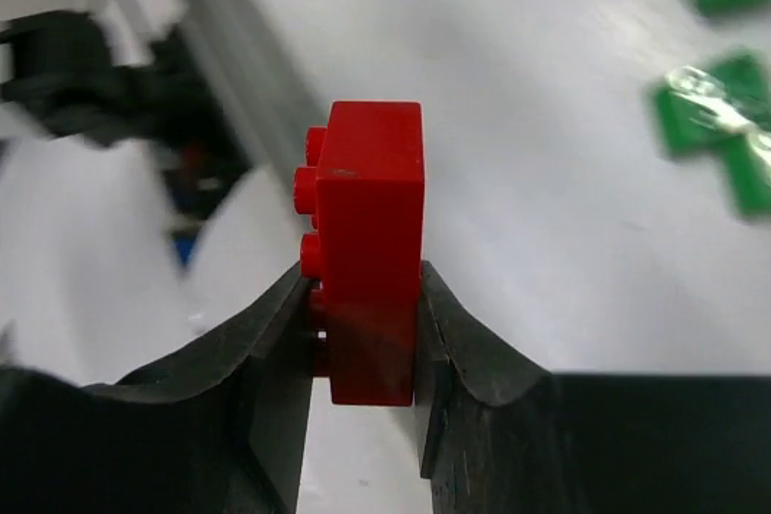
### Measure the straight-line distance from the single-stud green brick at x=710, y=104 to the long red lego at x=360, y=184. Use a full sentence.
From the single-stud green brick at x=710, y=104 to the long red lego at x=360, y=184 it is 210 millimetres.

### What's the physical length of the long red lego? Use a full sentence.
The physical length of the long red lego comes to roughly 70 millimetres.

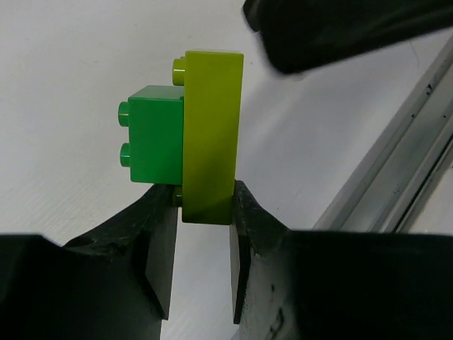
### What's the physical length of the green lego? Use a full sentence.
The physical length of the green lego comes to roughly 39 millimetres.

